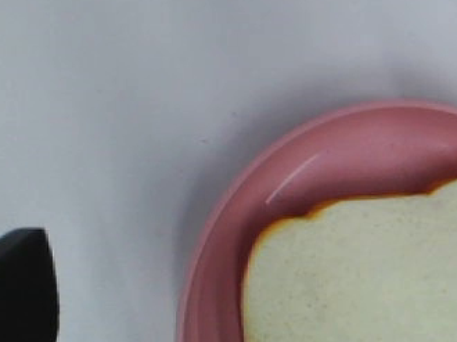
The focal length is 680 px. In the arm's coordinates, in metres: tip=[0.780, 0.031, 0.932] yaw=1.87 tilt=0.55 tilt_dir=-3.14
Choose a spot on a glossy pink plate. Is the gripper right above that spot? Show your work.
Glossy pink plate: pixel (403, 144)
Where the gripper would land: (229, 229)
Gap right in the picture: about 0.084 m
Gap up in the picture: about 0.041 m
Picture right, in the arm's axes = (cos(yaw), sin(yaw)) = (cos(1.87), sin(1.87)) = (-0.295, 0.956)
Picture up, in the arm's axes = (-sin(yaw), cos(yaw)) = (-0.956, -0.295)
Move = gap right * picture right + gap up * picture up = 0.084 * (-0.295, 0.956) + 0.041 * (-0.956, -0.295) = (-0.064, 0.068) m
Goal = tip + move = (0.780, 0.031) + (-0.064, 0.068) = (0.716, 0.099) m
Length of the move = sqrt((-0.064)^2 + 0.068^2) = 0.093 m
Lined up (within 0.02 m)? 0.093 >= 0.02, so no
